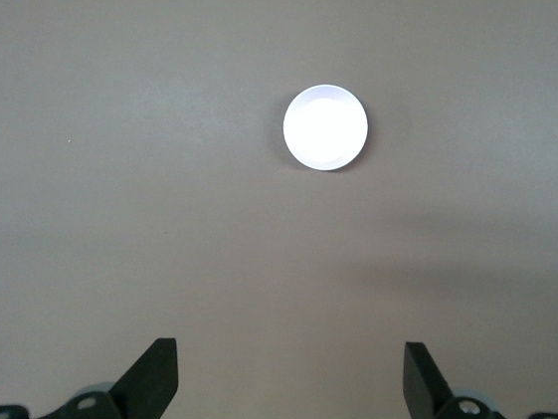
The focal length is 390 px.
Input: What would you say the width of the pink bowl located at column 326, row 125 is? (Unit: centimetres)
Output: It's about 12.5 centimetres across.
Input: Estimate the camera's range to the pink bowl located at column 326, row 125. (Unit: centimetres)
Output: 59.1 centimetres, roughly.
